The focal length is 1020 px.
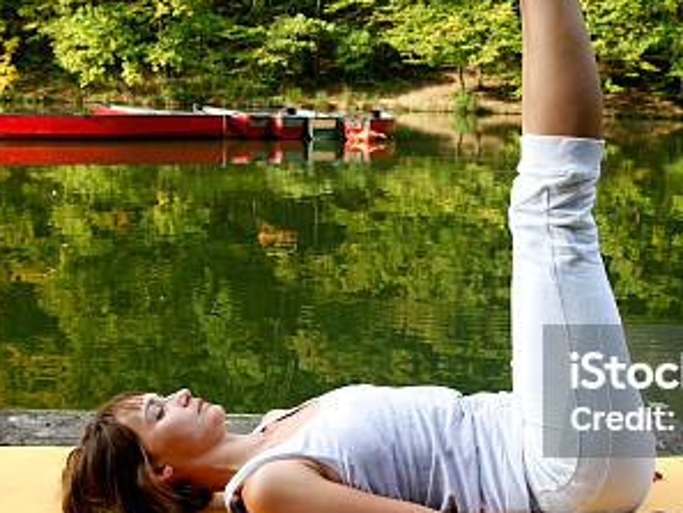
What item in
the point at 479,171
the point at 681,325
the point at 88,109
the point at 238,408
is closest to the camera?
the point at 238,408

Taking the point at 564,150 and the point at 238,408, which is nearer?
the point at 564,150

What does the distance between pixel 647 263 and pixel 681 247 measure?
58 centimetres

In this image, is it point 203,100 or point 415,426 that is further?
point 203,100

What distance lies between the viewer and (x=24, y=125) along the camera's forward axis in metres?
13.1

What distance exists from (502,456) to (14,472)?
1142 mm

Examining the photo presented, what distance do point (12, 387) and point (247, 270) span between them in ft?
6.85

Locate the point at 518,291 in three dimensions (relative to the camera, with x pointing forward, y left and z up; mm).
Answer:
(1891, -333, -65)

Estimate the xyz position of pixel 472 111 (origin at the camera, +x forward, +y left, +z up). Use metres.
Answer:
(19.48, -2.54, 2.80)

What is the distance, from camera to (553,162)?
178 cm

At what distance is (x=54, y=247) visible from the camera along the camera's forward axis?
6.57 metres

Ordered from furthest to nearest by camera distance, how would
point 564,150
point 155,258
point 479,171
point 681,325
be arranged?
1. point 479,171
2. point 155,258
3. point 681,325
4. point 564,150

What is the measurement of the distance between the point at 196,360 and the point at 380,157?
790 cm

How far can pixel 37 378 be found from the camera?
13.3 ft

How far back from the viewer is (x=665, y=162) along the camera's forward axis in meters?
11.3

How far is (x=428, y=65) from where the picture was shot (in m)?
20.5

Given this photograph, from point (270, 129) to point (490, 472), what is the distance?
1229cm

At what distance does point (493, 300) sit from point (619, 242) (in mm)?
1860

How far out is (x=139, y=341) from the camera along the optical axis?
14.9ft

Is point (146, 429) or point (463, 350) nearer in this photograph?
point (146, 429)

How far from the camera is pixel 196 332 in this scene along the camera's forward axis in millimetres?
4683

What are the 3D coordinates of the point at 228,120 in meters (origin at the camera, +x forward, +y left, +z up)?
(13.98, 1.52, 1.85)

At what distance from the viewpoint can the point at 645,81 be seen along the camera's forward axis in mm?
19635
